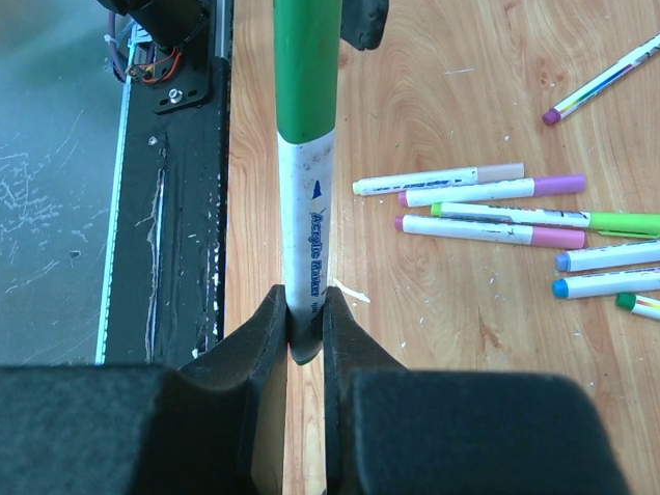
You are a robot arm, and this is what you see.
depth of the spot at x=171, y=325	13.8 inches
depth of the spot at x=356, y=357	3.3 inches
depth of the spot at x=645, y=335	9.5 inches
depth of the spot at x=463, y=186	11.4 inches
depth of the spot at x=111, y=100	17.8 inches
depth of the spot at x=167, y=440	1.5 inches
